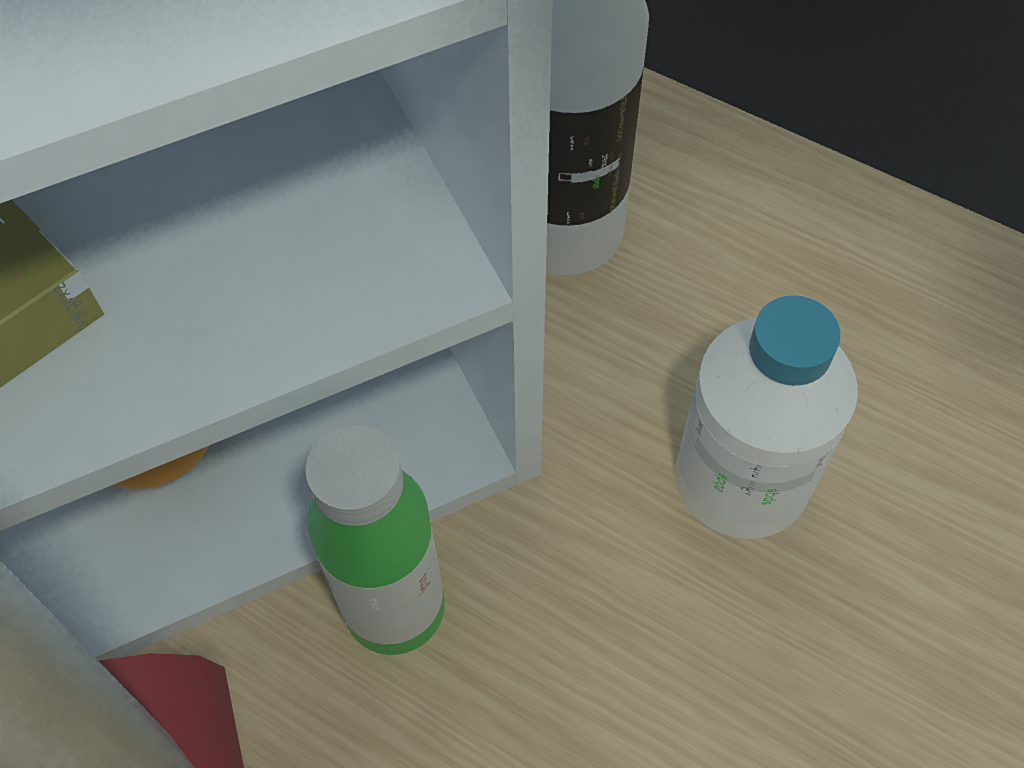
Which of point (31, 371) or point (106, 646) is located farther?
point (106, 646)

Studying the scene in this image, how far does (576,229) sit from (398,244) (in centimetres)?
15.7

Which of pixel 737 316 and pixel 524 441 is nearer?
pixel 524 441

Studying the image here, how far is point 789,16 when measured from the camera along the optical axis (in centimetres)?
191.7

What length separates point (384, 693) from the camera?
1.573 ft

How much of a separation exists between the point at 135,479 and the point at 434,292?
0.167 metres

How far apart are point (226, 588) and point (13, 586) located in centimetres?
32.2

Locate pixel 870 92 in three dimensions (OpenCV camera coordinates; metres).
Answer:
(0.555, -0.451, 1.835)

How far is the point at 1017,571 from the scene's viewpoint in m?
0.502

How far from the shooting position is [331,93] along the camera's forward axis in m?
0.442

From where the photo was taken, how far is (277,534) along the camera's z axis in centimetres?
50.1

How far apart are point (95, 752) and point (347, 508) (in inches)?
6.78

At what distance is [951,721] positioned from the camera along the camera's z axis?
47.1 centimetres

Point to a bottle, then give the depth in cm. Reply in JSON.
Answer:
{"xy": [765, 418], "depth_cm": 43.2}

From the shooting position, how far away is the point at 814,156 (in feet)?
2.011

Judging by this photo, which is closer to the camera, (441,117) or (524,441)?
(441,117)

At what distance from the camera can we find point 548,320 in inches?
22.27

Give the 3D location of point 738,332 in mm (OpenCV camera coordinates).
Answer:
(86, -19, 449)
